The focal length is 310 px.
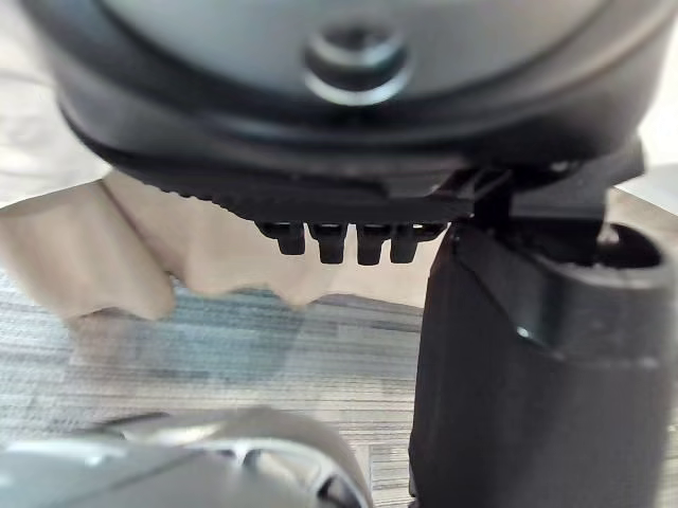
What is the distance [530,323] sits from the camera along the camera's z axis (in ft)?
0.158

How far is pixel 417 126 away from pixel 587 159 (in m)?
0.028

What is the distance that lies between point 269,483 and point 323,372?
0.519 metres

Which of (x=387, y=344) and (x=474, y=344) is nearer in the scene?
(x=474, y=344)

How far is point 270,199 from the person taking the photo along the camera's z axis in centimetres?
6.8

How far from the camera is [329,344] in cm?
66.7

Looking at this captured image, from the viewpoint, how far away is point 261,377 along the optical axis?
0.599 meters

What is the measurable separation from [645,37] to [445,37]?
0.085 feet

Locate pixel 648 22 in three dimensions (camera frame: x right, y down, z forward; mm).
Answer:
(36, -30, 36)

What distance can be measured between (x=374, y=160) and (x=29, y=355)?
699 millimetres

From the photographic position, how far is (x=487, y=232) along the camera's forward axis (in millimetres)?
55

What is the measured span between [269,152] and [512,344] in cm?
4.9

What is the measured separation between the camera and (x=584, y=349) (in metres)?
0.046

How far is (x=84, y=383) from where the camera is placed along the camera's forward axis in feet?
1.659

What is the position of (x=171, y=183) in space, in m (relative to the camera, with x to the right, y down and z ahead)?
(-0.033, -0.016, 0.057)

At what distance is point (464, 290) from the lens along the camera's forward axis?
2.24 inches

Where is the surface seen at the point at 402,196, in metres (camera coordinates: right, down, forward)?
(0.009, -0.014, 0.061)

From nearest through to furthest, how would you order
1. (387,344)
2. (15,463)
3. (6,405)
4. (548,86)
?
(548,86) → (15,463) → (6,405) → (387,344)

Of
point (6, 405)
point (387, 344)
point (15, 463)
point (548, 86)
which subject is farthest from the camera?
point (387, 344)

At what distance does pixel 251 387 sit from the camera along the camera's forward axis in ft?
1.926

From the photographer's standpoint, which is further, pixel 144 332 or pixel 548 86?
pixel 144 332

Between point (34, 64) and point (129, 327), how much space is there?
52.9cm

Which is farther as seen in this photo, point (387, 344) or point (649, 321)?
point (387, 344)
